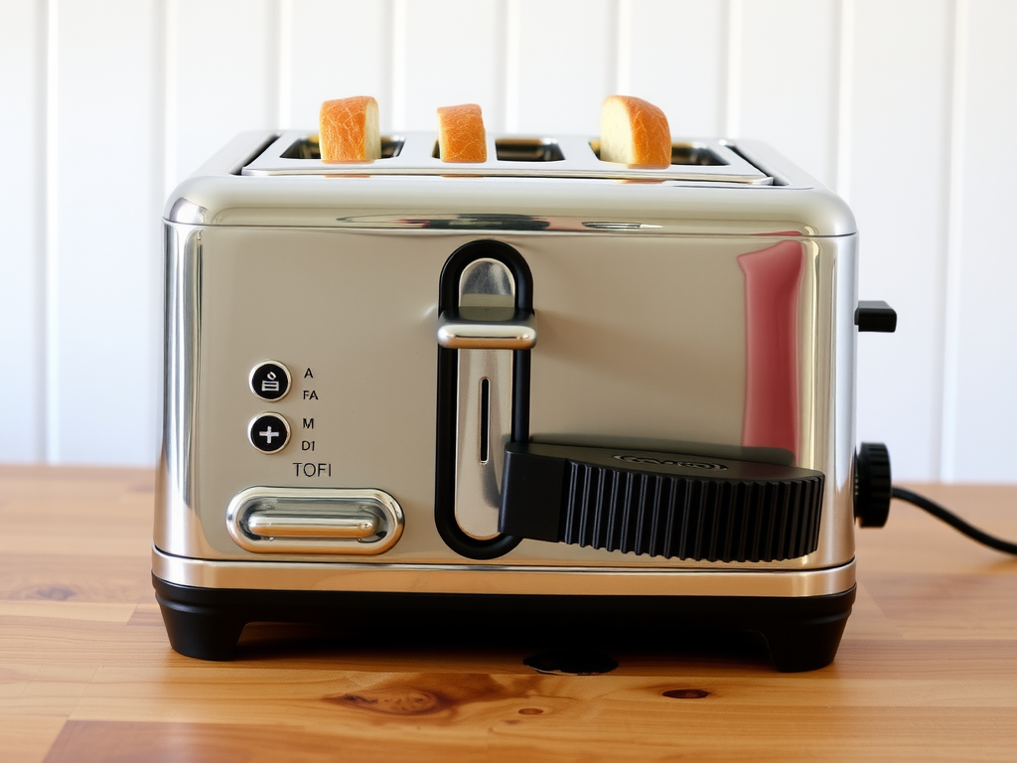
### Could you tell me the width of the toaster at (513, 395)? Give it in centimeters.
Best guess: 27.8 cm.

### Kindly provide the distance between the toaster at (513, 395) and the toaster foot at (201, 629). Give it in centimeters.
I get 16.8 cm.

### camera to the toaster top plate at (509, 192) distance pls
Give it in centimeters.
It's roughly 70.1 cm from the lens.

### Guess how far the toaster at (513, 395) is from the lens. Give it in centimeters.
It's 70.5 cm away.

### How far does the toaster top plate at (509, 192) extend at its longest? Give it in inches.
Somewhere around 10.8 in.

